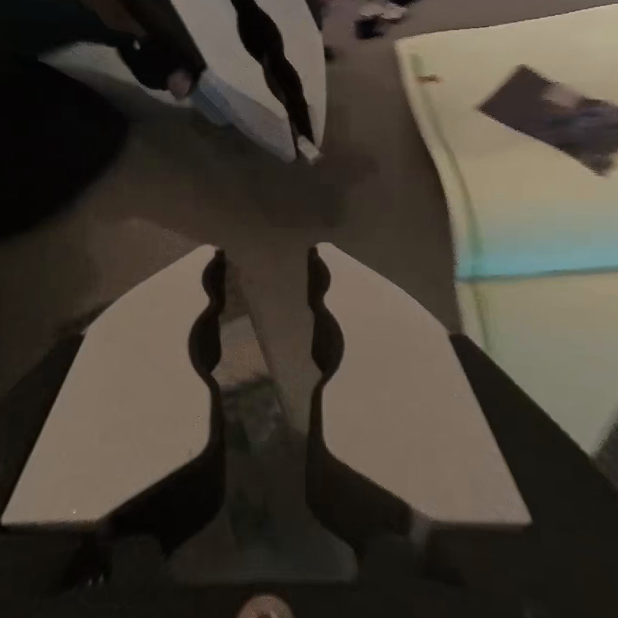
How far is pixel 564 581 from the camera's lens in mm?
61

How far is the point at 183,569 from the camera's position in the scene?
183 millimetres

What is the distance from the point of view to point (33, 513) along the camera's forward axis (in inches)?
2.44

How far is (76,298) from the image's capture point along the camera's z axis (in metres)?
0.25

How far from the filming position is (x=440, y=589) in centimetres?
5.6

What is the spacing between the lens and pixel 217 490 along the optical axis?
0.246 ft

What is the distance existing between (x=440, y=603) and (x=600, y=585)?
21 millimetres

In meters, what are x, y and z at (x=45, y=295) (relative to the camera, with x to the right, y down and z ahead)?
(-0.147, -0.008, 0.256)

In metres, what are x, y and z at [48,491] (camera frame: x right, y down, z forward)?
(-0.036, 0.025, 0.065)

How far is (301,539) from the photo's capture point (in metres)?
0.19

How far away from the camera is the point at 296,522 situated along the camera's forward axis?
0.615 ft

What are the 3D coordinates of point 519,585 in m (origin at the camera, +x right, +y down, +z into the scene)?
(0.023, 0.031, 0.061)

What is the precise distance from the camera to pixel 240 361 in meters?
0.22
